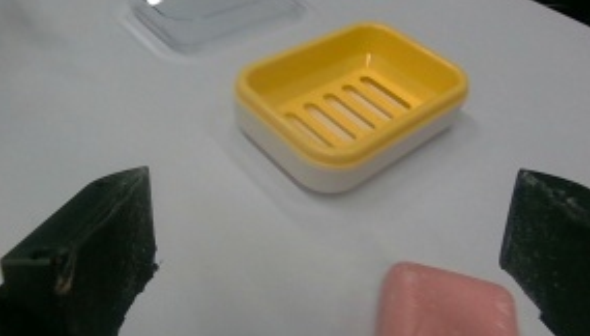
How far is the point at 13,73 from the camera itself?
0.982ft

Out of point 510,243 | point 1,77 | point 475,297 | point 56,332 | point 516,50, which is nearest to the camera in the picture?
point 56,332

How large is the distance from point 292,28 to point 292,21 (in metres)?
0.010

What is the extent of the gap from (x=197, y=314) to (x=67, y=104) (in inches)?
6.69

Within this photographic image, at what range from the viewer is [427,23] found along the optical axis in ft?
1.313

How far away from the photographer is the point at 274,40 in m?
0.358

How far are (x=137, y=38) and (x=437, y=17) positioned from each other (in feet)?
0.855

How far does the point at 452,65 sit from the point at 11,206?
0.267 metres

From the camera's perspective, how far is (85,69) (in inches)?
12.22

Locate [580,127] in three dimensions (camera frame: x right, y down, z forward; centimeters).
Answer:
(19.8, -2.8, 31.7)

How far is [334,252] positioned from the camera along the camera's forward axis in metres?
0.227

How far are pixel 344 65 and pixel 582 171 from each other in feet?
0.544

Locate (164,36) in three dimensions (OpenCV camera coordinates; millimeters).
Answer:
(-101, -102, 346)

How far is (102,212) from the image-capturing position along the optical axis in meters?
0.067

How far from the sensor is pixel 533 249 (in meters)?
0.085

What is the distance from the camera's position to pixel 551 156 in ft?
0.958

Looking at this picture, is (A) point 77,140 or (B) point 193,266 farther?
(A) point 77,140

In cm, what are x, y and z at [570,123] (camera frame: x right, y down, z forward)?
(19.3, -3.1, 31.9)

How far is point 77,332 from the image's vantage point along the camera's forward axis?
0.063 m

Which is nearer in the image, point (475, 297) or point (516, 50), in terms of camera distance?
point (475, 297)

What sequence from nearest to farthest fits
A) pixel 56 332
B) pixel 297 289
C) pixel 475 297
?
1. pixel 56 332
2. pixel 475 297
3. pixel 297 289

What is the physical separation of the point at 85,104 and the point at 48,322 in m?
0.255

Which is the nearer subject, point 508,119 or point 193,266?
point 193,266
